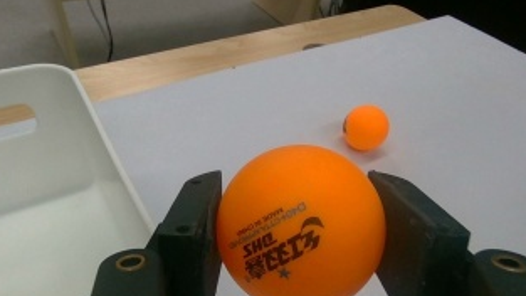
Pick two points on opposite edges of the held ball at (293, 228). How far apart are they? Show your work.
Real span ≈ 4.2 cm
Endpoints: (217, 228), (385, 228)
Apparent span = 385 - 217 = 168 px
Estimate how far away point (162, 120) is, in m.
0.345
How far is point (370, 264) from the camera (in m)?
0.087
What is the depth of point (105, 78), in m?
0.418
